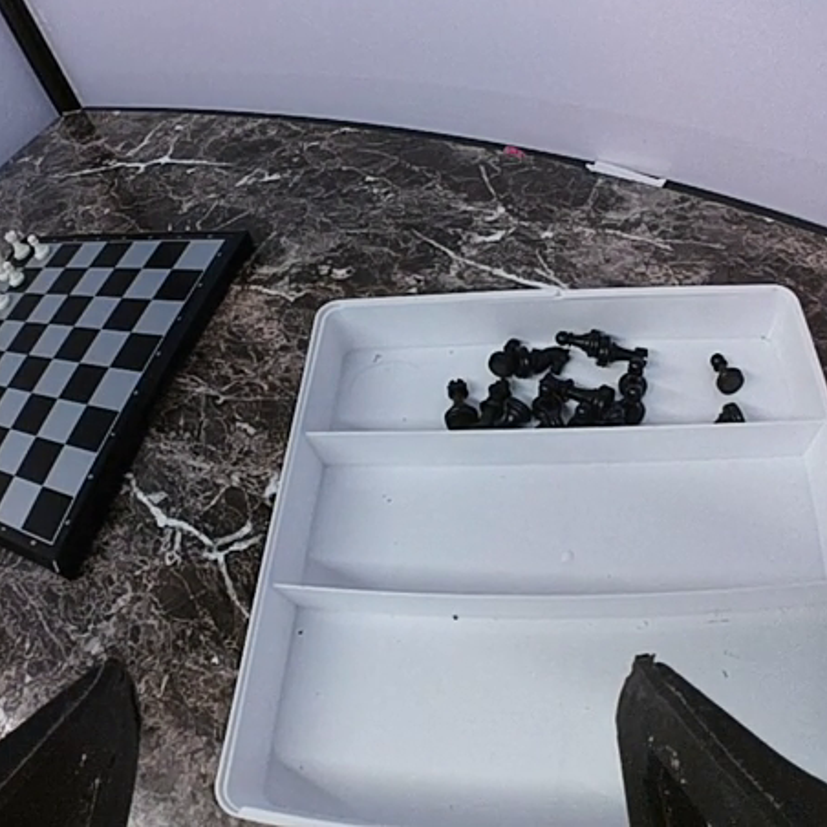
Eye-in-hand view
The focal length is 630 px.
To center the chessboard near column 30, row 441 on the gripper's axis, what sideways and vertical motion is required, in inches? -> left: 9 and down: 4
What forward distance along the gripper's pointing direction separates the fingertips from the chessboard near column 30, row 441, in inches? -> 11
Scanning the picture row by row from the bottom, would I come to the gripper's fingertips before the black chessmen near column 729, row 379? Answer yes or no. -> yes
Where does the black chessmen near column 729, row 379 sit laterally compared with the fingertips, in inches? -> right: 7
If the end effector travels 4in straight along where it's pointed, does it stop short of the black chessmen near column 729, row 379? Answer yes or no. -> yes
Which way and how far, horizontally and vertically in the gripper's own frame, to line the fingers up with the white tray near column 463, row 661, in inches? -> right: 1 and down: 5
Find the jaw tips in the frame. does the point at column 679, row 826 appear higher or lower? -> lower
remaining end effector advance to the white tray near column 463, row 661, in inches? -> 5
